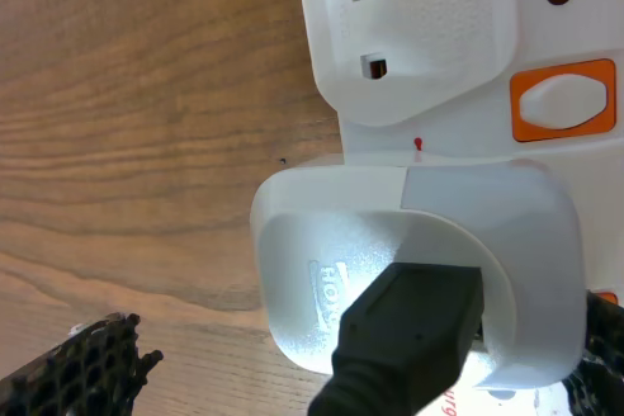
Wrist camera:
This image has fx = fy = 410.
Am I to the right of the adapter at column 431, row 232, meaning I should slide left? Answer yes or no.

no

